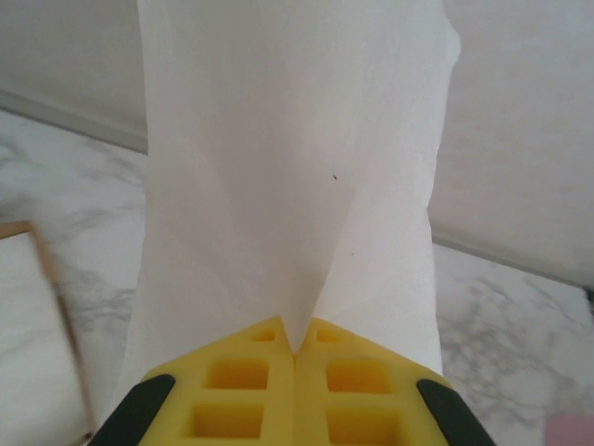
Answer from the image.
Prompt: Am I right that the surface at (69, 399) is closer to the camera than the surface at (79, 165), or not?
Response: Yes

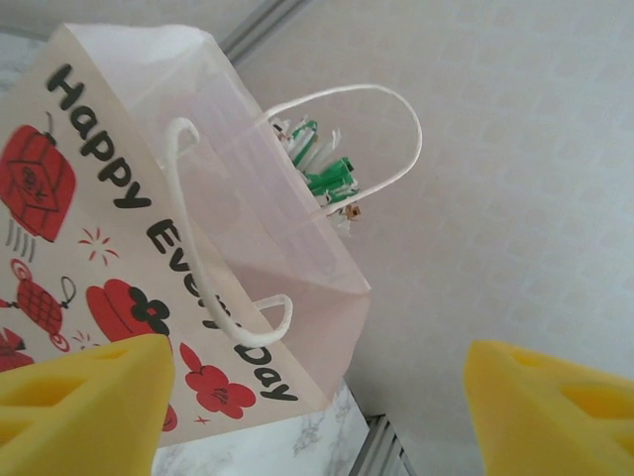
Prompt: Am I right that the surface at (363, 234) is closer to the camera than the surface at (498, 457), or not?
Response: No

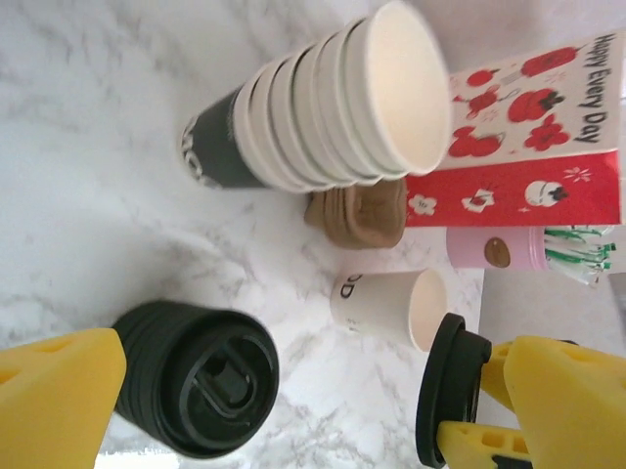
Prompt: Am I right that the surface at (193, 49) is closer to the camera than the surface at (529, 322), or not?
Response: Yes

